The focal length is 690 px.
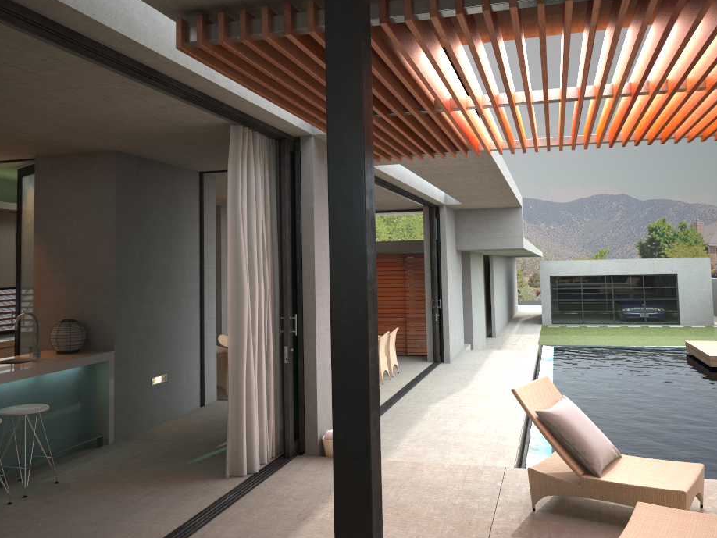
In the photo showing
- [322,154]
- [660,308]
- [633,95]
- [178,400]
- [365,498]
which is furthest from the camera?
[660,308]

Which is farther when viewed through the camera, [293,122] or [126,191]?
[126,191]

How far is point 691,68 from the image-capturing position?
377 cm

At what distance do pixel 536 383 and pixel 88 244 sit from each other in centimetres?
464

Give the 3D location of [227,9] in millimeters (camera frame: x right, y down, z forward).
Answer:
(-633, -1251, 3241)

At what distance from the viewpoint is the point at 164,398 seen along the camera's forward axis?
7.94 metres

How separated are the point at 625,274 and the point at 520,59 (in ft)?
92.2

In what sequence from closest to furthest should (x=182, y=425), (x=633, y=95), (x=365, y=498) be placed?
(x=365, y=498) → (x=633, y=95) → (x=182, y=425)

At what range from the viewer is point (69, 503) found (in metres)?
5.25

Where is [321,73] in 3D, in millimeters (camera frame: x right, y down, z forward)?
(-210, -1107, 3824)

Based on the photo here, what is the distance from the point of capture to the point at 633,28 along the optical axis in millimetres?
3312

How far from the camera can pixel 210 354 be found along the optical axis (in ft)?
29.5

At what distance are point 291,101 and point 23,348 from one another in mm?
5323

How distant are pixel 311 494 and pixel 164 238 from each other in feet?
12.4

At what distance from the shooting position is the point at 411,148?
6276 millimetres

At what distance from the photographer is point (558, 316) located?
30.5 meters

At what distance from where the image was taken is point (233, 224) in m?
5.84

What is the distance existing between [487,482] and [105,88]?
4.12m

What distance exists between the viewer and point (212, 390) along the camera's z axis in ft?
29.7

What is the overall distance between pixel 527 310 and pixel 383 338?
2941 centimetres

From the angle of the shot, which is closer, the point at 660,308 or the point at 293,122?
the point at 293,122

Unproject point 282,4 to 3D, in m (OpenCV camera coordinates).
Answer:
(-0.36, -1.26, 3.19)

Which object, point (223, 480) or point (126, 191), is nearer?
point (223, 480)
